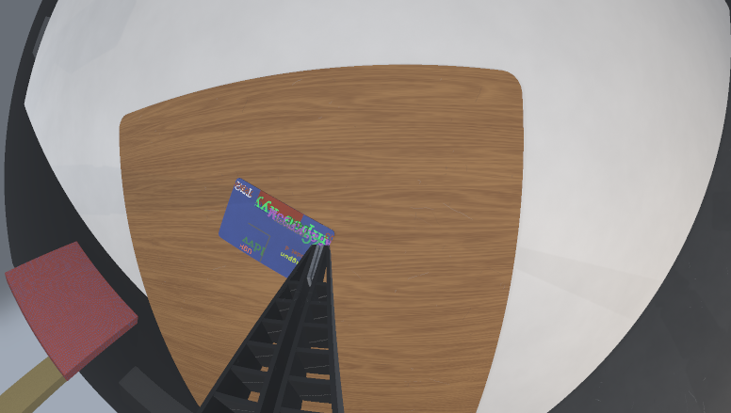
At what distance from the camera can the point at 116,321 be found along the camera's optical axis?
1.079 metres

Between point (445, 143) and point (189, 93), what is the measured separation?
0.205 metres

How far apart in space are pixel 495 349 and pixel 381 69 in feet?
0.811

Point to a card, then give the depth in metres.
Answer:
[269,229], 0.197 metres

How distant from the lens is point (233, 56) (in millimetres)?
175

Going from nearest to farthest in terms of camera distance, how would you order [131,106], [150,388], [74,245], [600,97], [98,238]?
1. [600,97]
2. [131,106]
3. [98,238]
4. [74,245]
5. [150,388]

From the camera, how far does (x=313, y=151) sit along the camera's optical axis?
0.183 m

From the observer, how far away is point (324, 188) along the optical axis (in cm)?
18.8

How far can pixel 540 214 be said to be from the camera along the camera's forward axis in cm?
17.9

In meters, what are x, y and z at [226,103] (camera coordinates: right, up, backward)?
(-0.106, 0.079, -0.181)

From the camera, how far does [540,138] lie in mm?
167

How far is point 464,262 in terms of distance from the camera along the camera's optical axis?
7.46 inches

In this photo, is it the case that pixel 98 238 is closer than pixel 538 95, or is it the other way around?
pixel 538 95

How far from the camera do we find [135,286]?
1.182 m

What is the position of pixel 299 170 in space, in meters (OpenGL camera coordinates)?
(-0.046, 0.025, -0.187)

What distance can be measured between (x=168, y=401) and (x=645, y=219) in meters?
2.632

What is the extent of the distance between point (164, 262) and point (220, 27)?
0.221m

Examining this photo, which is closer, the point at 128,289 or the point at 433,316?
the point at 433,316
